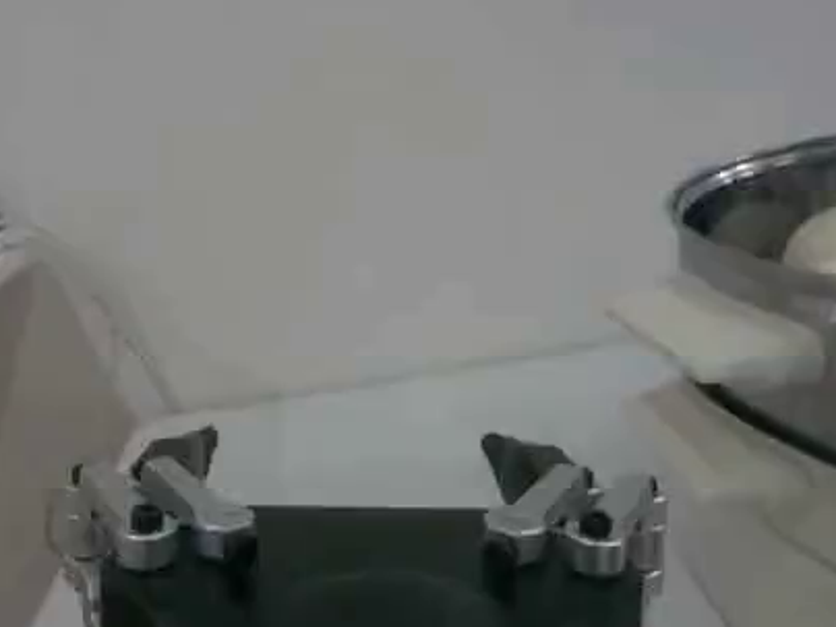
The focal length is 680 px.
Query: depth from camera for the white handle near 733,346
Answer in metres. Leave out the unit.
Result: 0.255
Query: Sanity check: how long is the white handle near 733,346 really, in metres? Leave out the unit.
Result: 0.084
